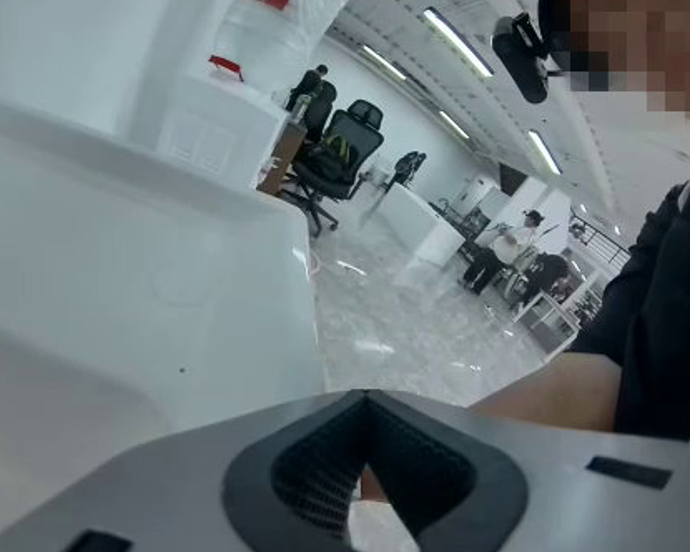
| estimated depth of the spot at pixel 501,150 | 4.98 m. |
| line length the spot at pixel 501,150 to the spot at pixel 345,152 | 5.05 m. |
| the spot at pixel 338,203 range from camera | 3.15 m. |
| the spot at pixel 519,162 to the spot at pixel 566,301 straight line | 3.28 m. |
